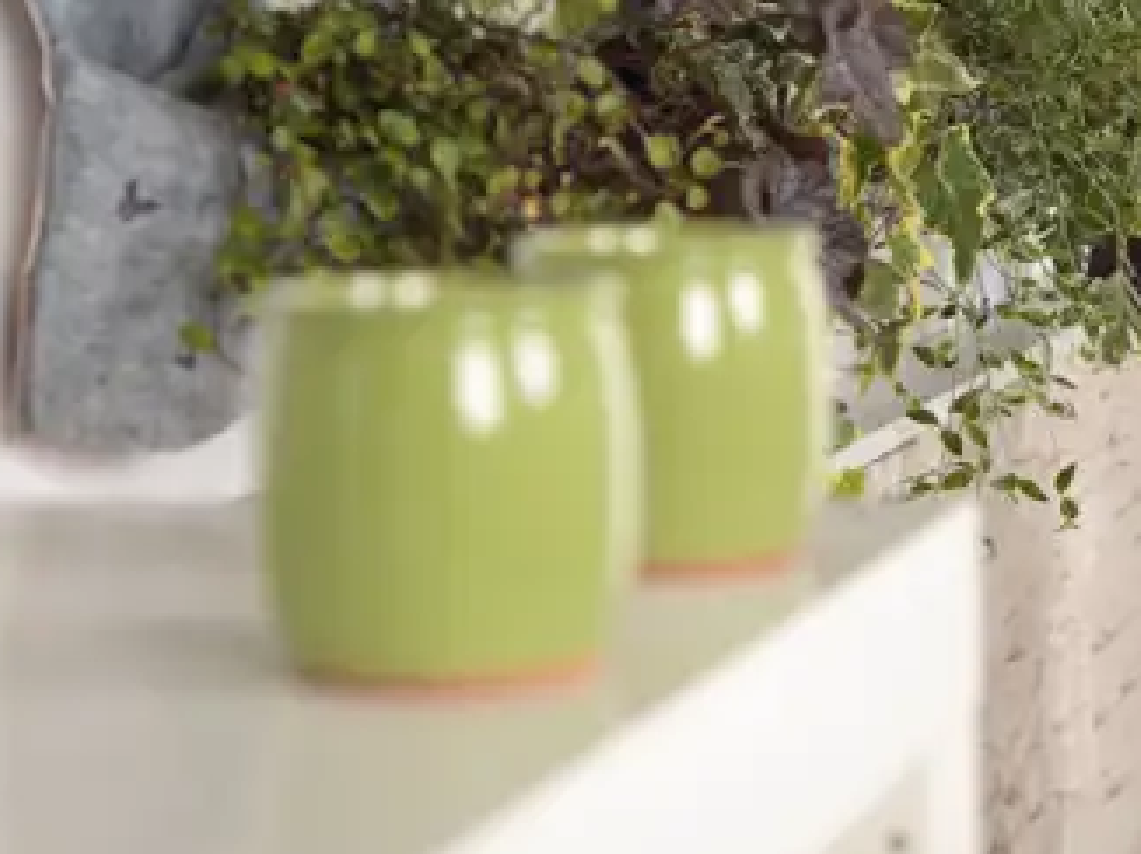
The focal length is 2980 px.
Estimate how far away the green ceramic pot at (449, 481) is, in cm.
85.1
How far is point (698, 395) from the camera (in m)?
1.031
